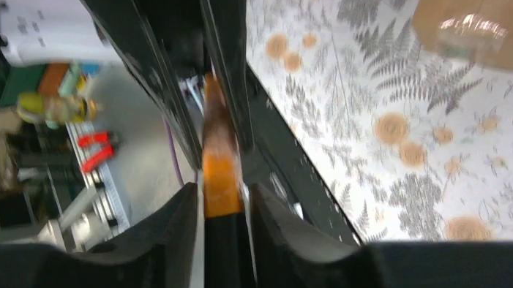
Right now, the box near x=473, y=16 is 264 millimetres from the gripper tips.
